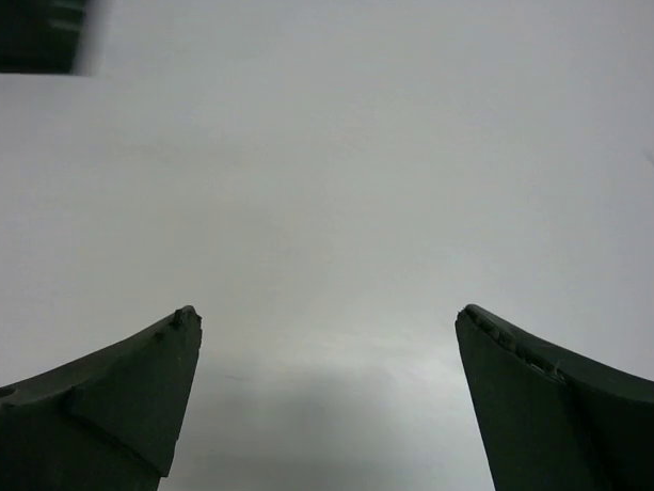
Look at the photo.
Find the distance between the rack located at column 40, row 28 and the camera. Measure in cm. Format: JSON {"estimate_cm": 31.0}
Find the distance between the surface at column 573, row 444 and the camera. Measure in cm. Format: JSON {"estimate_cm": 7.7}
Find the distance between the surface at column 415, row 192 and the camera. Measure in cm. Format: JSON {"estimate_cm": 29.2}
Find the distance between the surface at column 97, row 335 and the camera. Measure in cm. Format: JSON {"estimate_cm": 25.8}
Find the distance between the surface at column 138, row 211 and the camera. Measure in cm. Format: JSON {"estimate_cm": 28.5}
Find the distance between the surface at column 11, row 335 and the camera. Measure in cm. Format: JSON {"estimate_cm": 25.8}
